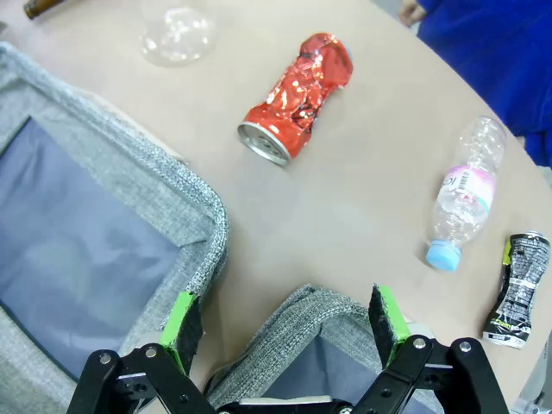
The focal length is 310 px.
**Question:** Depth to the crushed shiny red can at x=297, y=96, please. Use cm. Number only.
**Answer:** 23.9

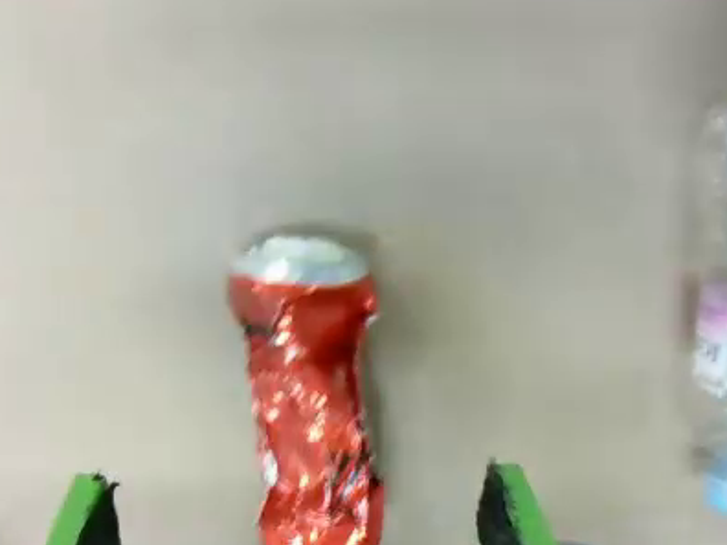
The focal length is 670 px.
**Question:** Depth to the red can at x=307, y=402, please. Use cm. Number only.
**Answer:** 23.7

